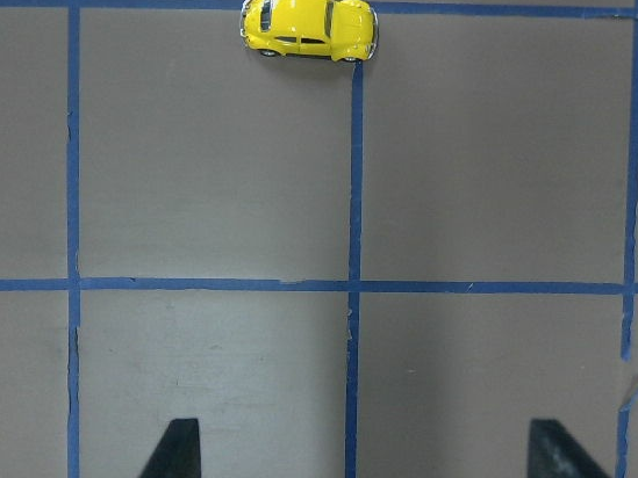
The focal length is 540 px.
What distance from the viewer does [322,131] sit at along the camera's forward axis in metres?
0.46

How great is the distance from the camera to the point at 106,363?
46.5 cm

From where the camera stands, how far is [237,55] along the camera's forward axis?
0.46m

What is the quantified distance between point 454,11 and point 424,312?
263 mm

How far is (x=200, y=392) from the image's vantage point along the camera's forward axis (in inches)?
18.39

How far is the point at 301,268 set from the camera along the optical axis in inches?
18.33

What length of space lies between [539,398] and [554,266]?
0.12 m

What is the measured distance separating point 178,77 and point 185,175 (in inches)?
3.32

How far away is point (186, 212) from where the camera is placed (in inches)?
18.19

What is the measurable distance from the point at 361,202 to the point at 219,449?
0.25 m

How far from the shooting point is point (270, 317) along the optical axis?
18.36 inches

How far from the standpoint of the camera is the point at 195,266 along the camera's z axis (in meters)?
0.46

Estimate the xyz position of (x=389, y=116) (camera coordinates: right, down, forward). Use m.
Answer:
(0.061, -0.106, 0.463)

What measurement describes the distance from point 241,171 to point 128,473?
0.923 ft

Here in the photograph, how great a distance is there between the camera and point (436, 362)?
47.1 centimetres

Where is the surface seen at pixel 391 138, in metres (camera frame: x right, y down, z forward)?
(0.062, -0.087, 0.464)

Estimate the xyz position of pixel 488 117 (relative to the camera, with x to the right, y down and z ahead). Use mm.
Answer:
(147, -105, 465)

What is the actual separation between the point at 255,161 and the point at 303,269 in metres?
0.10
